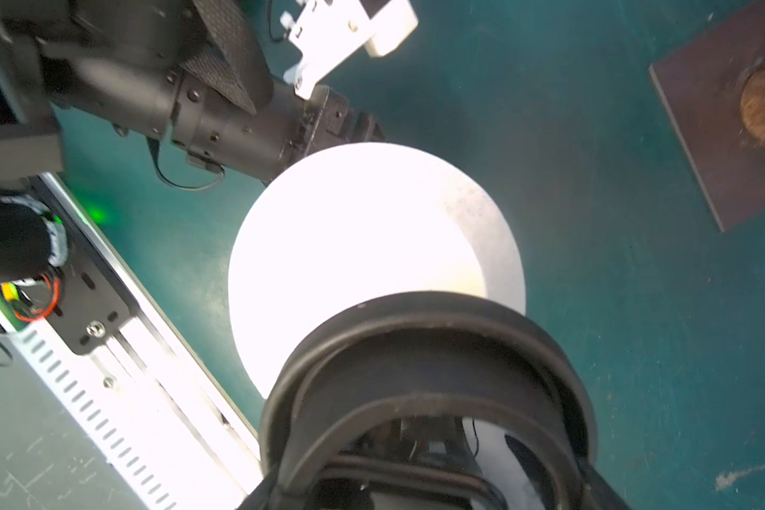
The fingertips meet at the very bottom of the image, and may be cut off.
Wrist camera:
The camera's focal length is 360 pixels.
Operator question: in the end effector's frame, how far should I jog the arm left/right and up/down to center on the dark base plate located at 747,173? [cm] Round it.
Shift 27 centimetres to the right and 4 centimetres up.
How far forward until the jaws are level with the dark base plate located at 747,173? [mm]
Roughly 247 millimetres ahead of the tips.
